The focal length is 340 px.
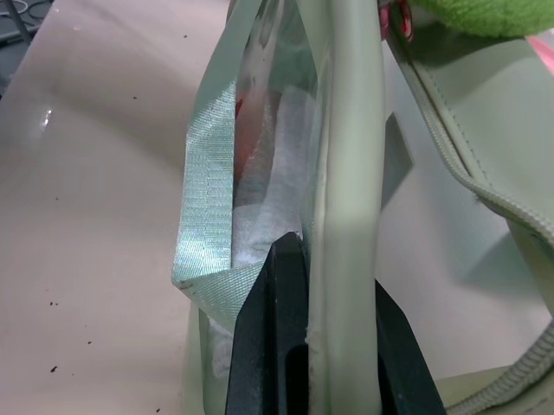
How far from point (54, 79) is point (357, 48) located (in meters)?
0.26

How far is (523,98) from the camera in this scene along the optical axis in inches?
4.01

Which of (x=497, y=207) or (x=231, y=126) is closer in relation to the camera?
(x=497, y=207)

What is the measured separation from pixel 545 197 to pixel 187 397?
0.17 meters

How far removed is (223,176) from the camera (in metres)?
0.12

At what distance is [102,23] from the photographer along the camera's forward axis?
0.29m

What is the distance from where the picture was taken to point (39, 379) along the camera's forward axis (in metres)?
0.15

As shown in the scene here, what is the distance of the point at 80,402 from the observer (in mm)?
154

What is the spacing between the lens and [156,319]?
0.18 m

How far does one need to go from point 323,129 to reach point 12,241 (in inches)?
7.42

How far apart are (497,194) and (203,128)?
3.95 inches

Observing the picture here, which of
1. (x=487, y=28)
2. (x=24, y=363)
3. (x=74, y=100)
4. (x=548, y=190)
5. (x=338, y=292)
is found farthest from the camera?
(x=74, y=100)

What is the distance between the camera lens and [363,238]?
0.06 m

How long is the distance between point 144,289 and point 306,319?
0.485ft

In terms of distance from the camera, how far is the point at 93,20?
0.955 ft

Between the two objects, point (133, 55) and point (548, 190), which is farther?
point (133, 55)

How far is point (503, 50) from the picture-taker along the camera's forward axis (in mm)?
113

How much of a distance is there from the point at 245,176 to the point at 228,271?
1.96 inches

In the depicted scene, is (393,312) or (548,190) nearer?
(393,312)

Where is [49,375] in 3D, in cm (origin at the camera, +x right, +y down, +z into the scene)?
(-10.3, 7.8, 15.6)

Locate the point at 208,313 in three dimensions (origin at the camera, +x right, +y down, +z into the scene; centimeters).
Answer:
(-2.1, 3.5, 11.2)

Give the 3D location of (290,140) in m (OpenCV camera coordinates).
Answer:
(0.007, -0.027, 0.138)

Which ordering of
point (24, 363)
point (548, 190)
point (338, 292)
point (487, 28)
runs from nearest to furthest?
point (338, 292) < point (548, 190) < point (487, 28) < point (24, 363)
